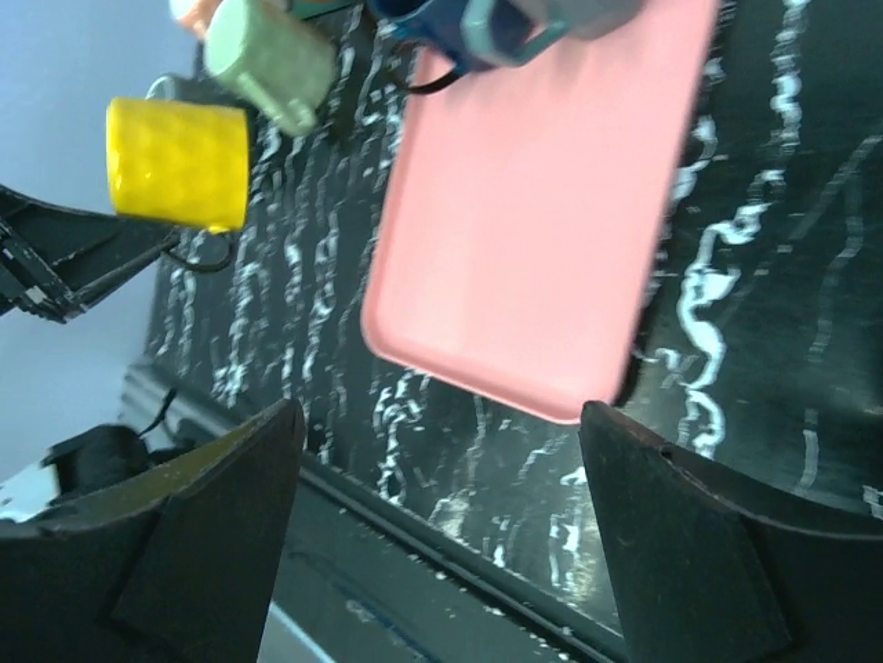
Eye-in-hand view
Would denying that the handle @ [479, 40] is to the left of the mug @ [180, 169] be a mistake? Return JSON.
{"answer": "no"}
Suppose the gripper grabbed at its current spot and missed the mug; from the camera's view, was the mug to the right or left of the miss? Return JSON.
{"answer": "left"}
